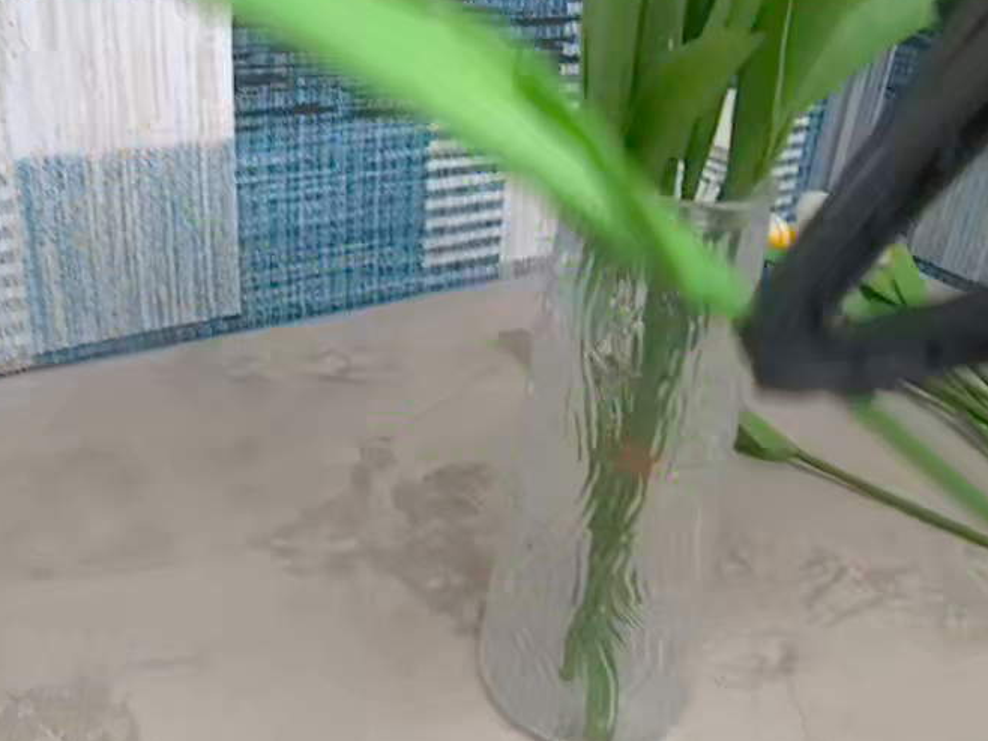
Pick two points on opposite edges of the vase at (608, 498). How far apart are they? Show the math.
Actual size ≈ 7.0 cm
Opposite edges: (509, 481), (716, 518)
Size in the image = √((716 - 509)² + (518 - 481)²) = 210 px
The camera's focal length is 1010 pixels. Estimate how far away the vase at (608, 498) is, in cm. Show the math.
Depth = focal length × actual size / size in the image = 1010 × 7.0 / 210 = 33.7 cm
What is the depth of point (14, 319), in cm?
59.4
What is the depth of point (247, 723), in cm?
37.4
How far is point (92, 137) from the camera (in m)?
0.58
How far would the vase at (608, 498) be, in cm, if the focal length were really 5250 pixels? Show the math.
Depth = focal length × actual size / size in the image = 5250 × 7.0 / 210 = 175.0 cm
